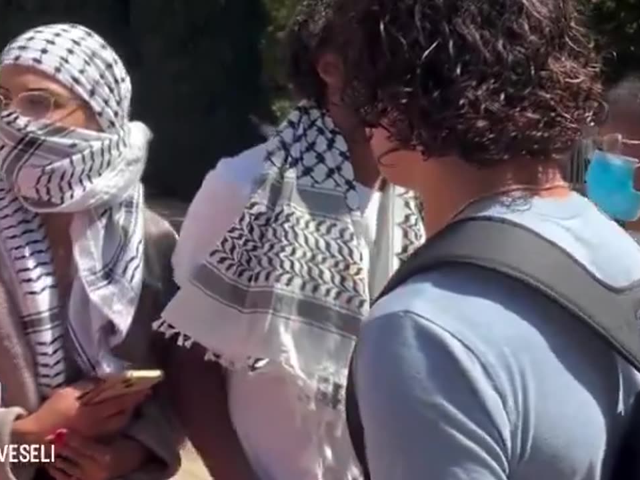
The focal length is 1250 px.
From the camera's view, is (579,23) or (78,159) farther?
(78,159)

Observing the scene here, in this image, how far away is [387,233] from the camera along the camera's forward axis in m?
2.55

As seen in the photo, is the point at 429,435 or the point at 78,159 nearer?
the point at 429,435

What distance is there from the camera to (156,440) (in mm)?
2555

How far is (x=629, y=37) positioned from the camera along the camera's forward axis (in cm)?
1119

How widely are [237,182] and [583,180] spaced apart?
1155mm

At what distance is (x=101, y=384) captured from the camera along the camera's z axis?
2440 millimetres

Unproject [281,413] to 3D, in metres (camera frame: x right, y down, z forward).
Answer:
(-0.08, 0.34, 2.45)

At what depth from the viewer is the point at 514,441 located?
1404 millimetres

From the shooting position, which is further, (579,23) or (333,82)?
(333,82)

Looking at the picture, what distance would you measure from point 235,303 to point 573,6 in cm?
102

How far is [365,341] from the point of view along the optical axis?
1.44 meters

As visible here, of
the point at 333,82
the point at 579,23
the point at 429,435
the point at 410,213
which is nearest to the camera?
the point at 429,435

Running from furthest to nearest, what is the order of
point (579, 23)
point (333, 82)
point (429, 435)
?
point (333, 82), point (579, 23), point (429, 435)

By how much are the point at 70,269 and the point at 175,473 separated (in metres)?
0.48

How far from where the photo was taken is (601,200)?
3200 mm

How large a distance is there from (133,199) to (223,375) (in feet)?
1.40

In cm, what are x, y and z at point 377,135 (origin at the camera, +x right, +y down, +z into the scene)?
(7, -13, 161)

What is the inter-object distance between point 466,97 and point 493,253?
190mm

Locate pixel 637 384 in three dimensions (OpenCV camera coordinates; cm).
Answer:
(38, 17, 150)

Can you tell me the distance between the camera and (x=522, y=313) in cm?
143

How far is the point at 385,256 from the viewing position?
8.32ft

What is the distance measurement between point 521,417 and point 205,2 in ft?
42.6
